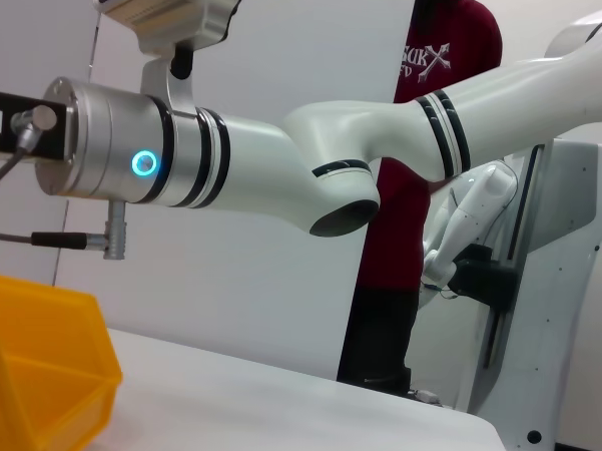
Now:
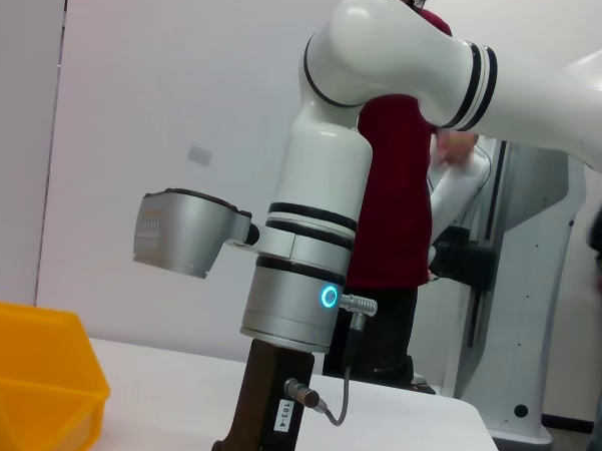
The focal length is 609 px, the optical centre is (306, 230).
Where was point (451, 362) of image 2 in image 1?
[465, 382]
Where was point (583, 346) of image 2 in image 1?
[601, 375]
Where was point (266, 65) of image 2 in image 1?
[299, 64]
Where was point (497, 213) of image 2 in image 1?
[521, 233]
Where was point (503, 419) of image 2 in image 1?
[515, 444]
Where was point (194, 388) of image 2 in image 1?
[207, 384]
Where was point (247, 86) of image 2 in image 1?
[278, 84]
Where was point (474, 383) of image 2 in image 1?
[488, 405]
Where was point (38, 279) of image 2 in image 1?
[58, 265]
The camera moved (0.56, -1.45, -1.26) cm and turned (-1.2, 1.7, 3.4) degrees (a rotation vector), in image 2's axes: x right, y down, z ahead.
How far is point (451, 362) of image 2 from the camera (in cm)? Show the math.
In image 1: (465, 382)
Lens distortion: small
Without the rotation = (465, 382) rotated by (1.2, -1.7, -3.4) degrees = (453, 358)
Disparity in y = 358 - 362 = -4 px, too small to triangulate
Depth: about 217.8 cm
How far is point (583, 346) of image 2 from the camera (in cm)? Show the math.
In image 1: (601, 375)
Lens distortion: small
Without the rotation = (601, 375) rotated by (1.2, -1.7, -3.4) degrees = (585, 343)
Disparity in y = 343 - 346 = -3 px, too small to triangulate
Depth: about 286.8 cm
